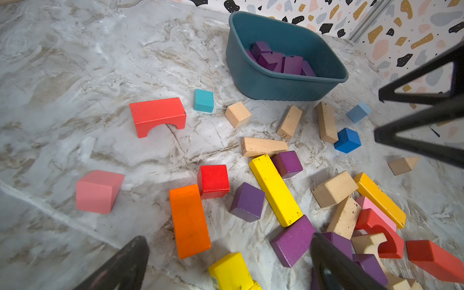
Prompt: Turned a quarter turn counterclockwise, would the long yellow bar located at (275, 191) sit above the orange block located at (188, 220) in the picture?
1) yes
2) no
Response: 1

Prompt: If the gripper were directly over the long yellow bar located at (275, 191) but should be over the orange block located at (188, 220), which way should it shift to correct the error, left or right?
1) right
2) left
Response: 2

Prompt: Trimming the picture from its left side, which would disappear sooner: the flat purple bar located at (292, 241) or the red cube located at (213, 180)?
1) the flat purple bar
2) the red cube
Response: 2

